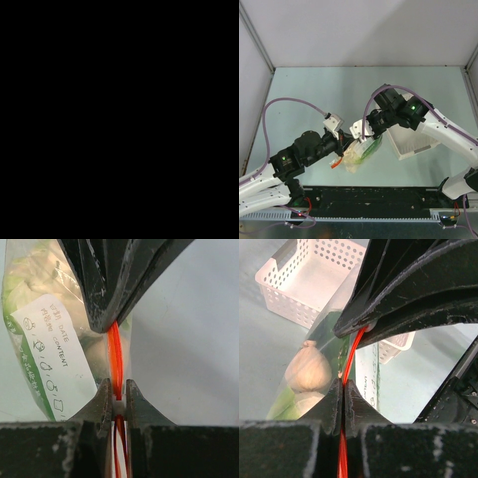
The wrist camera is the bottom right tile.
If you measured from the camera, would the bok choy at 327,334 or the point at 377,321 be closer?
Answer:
the point at 377,321
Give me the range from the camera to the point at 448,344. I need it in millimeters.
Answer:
about 520 millimeters
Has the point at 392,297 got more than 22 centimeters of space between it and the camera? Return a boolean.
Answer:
false
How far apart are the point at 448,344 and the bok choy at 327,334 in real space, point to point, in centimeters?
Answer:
about 42.2 centimeters
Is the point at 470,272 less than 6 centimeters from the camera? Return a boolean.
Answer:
false
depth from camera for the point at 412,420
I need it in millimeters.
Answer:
about 408 millimeters
